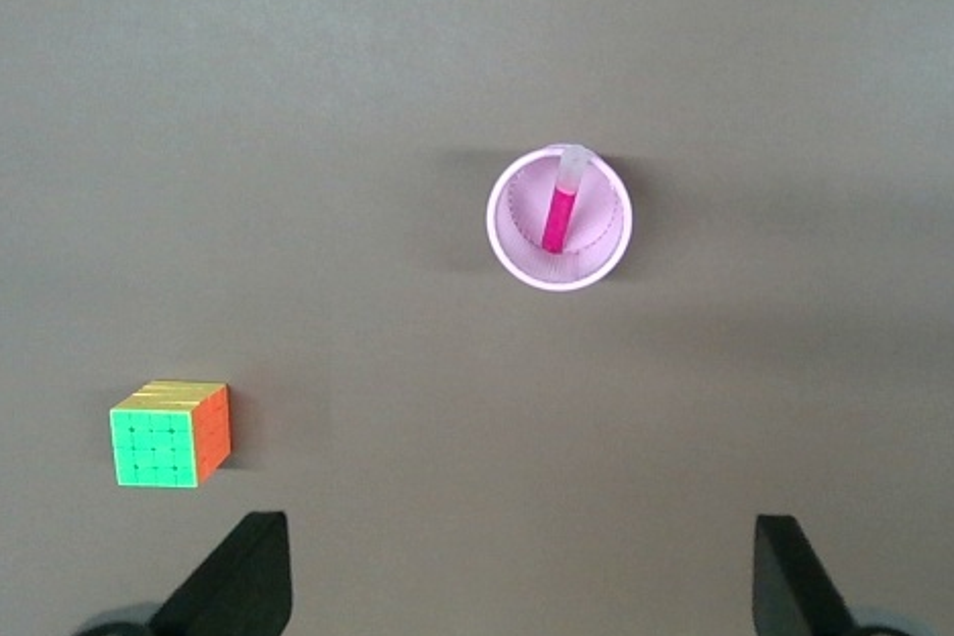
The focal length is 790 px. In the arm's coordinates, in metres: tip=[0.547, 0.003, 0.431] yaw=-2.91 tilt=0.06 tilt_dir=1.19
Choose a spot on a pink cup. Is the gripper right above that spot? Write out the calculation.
Pink cup: at (596, 259)
Where the gripper would land: (574, 289)
Error right in the image ≈ 0.014 m
Error up in the image ≈ 0.014 m
Image right, in the arm's axes = (cos(yaw), sin(yaw)) = (cos(-2.91), sin(-2.91)) = (-0.973, -0.230)
Image up, in the arm's axes = (-sin(yaw), cos(yaw)) = (0.230, -0.973)
Move = error right × image right + error up × image up = 0.014 × (-0.973, -0.230) + 0.014 × (0.230, -0.973) = (-0.010, -0.017) m
Target = tip + move = (0.547, 0.003) + (-0.010, -0.017) = (0.537, -0.014) m
Distance to move = √((-0.010)² + (-0.017)²) = 0.01972 m
Lined up (within 0.02 m)? 0.01972 < 0.02, so yes
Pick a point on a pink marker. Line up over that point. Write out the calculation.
Pink marker: at (573, 162)
Where the gripper would land: (574, 289)
Error right in the image ≈ 0.001 m
Error up in the image ≈ 0.080 m
Image right, in the arm's axes = (cos(yaw), sin(yaw)) = (cos(-2.91), sin(-2.91)) = (-0.973, -0.230)
Image up, in the arm's axes = (-sin(yaw), cos(yaw)) = (0.230, -0.973)
Move = error right × image right + error up × image up = 0.001 × (-0.973, -0.230) + 0.080 × (0.230, -0.973) = (0.017, -0.078) m
Target = tip + move = (0.547, 0.003) + (0.017, -0.078) = (0.564, -0.075) m
Distance to move = √(0.017² + (-0.078)²) = 0.080 m
Lined up before the move (within 0.02 m)? 0.080 ≥ 0.02, so no
